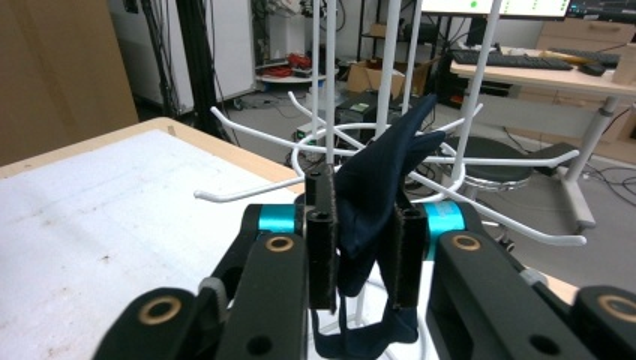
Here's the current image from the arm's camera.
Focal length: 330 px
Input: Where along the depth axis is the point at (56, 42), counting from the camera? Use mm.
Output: About 1565 millimetres.
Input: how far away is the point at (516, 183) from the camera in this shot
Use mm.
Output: About 997 millimetres.
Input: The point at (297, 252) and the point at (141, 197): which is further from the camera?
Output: The point at (141, 197).
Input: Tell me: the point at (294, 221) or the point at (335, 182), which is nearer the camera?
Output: The point at (294, 221).
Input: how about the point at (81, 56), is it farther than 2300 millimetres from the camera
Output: No.
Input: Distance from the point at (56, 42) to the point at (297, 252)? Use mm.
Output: About 2075 millimetres.
